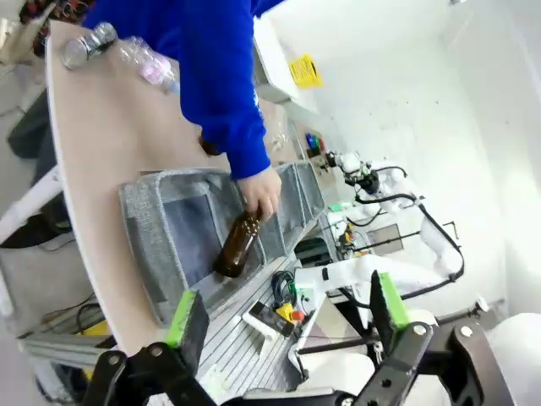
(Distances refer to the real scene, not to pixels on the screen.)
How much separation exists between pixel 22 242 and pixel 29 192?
0.538m

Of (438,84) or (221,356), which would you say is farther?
(438,84)

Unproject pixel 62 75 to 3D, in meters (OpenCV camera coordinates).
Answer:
(-0.319, -0.201, 0.360)

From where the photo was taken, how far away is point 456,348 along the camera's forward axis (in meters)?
0.086

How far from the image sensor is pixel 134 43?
20.29 inches

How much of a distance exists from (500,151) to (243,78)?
3156mm

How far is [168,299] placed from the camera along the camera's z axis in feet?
1.338

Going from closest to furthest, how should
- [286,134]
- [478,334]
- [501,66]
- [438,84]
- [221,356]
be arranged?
[478,334] → [221,356] → [286,134] → [501,66] → [438,84]

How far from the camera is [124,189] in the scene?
41.5 cm

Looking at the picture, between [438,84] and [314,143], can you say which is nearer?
[314,143]

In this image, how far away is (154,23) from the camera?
540 millimetres

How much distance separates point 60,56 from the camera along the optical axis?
1.173ft

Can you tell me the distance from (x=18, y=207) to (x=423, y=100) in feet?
12.090

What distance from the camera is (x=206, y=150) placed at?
27.63 inches

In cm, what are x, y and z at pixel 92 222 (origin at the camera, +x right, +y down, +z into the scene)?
(-24.4, 2.1, 37.1)

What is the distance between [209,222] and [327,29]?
8.555 ft

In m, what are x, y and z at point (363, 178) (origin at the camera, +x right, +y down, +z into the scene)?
(0.404, -0.126, 1.298)

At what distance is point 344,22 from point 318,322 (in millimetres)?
2517

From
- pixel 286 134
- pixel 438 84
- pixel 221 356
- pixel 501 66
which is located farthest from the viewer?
pixel 438 84

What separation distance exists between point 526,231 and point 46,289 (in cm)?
371.4

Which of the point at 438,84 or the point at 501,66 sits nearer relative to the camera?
the point at 501,66

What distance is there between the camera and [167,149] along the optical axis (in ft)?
1.870

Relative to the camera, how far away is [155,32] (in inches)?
22.09
